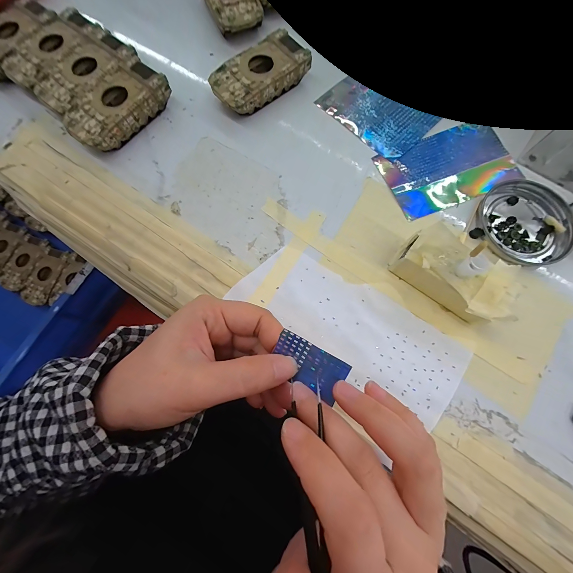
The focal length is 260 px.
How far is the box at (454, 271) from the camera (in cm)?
19.9
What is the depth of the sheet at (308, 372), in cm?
15.1
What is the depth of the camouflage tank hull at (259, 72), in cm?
26.0
